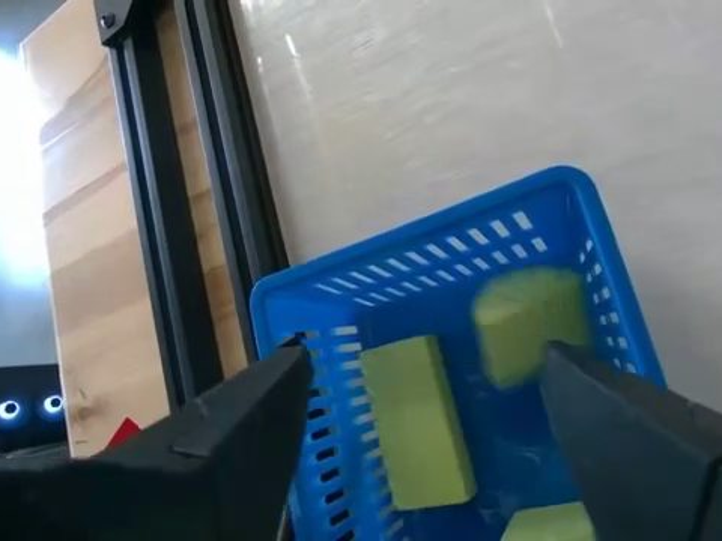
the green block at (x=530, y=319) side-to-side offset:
Right 36 millimeters
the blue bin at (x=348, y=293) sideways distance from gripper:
Left 23 millimeters
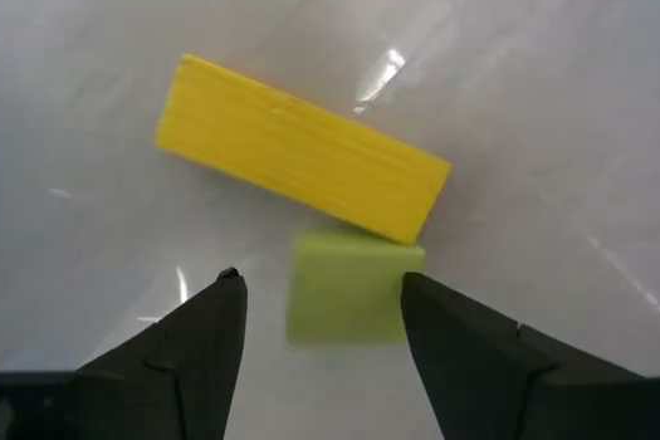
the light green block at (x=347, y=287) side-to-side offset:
Right 5 millimeters
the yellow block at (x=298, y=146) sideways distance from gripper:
Left 8 millimeters
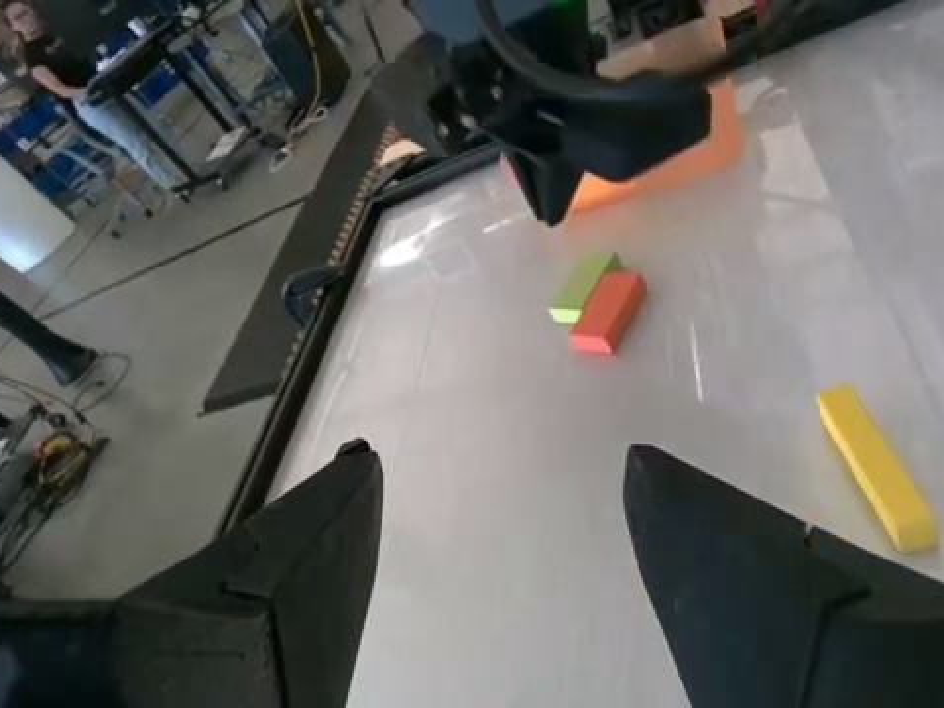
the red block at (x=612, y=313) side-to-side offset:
Right 98 millimeters
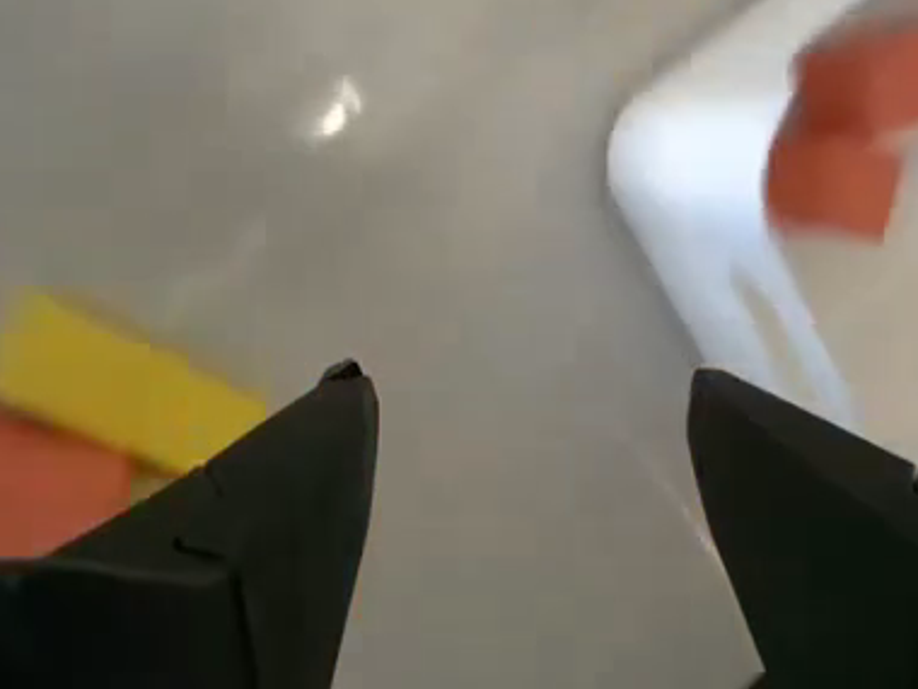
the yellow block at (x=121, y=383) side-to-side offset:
Left 95 millimeters
